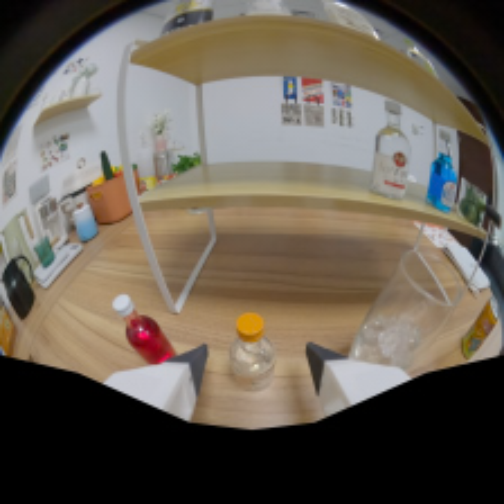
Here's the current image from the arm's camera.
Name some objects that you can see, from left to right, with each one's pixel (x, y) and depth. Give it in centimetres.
- terracotta plant pot: [109, 201], 49.5 cm
- red bottle with white cap: [145, 334], 14.5 cm
- yellow package: [149, 183], 57.9 cm
- green potted plant: [185, 163], 120.2 cm
- clear bottle with orange cap: [253, 358], 12.6 cm
- clear glass liquor bottle: [392, 151], 11.8 cm

